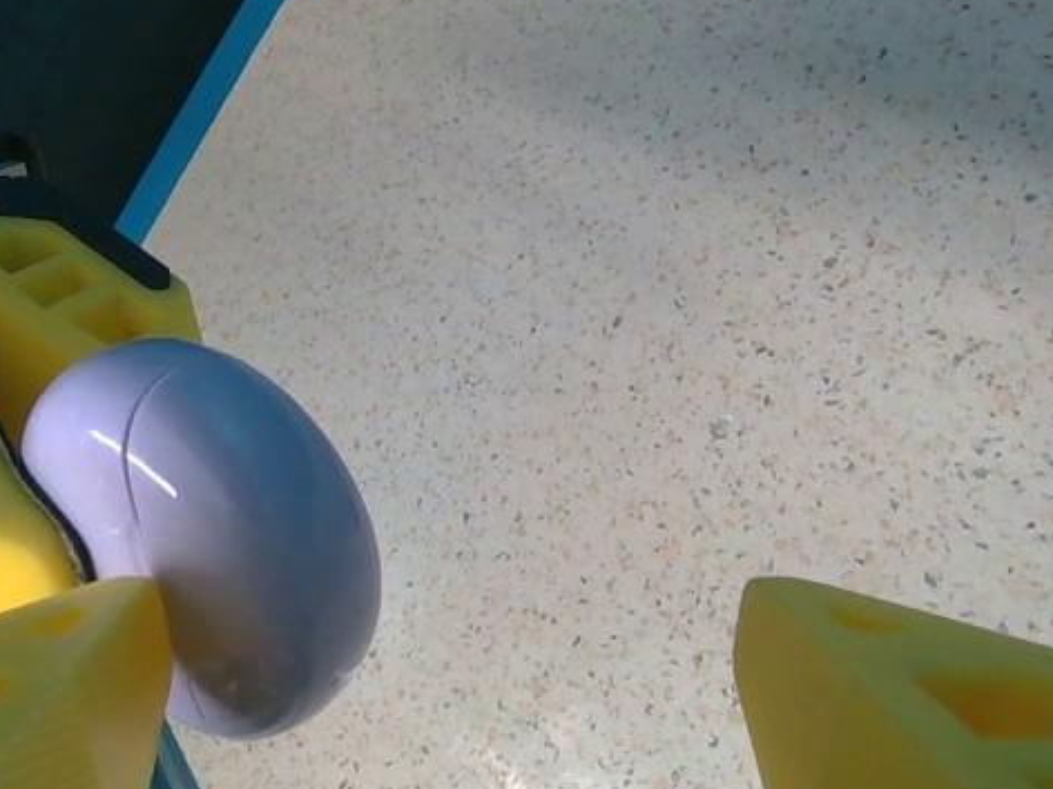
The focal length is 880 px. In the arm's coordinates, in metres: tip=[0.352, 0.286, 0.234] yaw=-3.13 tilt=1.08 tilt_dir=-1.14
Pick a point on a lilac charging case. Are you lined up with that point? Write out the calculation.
Lilac charging case: pixel (204, 533)
Spot straight below the gripper: (925, 697)
Error right in the image ≈ -0.016 m
Error up in the image ≈ 0.008 m
Image right, in the arm's axes = (cos(yaw), sin(yaw)) = (cos(-3.13), sin(-3.13)) = (-1.000, -0.012)
Image up, in the arm's axes = (-sin(yaw), cos(yaw)) = (0.012, -1.000)
Move = error right × image right + error up × image up = -0.016 × (-1.000, -0.012) + 0.008 × (0.012, -1.000) = (0.016, -0.008) m
New position = tip + move = (0.352, 0.286) + (0.016, -0.008) = (0.368, 0.278) m
Distance to move = √(0.016² + (-0.008)²) = 0.018 m
Lined up (within 0.02 m)? 0.018 < 0.02, so yes
